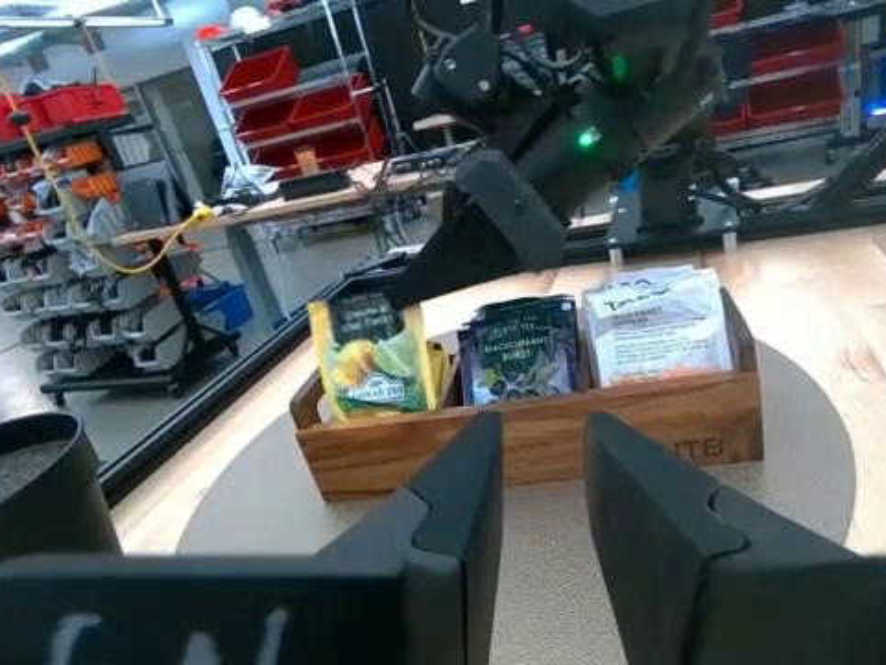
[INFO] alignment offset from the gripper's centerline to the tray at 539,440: right by 0.01 metres; down by 0.10 metres
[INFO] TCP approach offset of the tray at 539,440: 0.17 metres
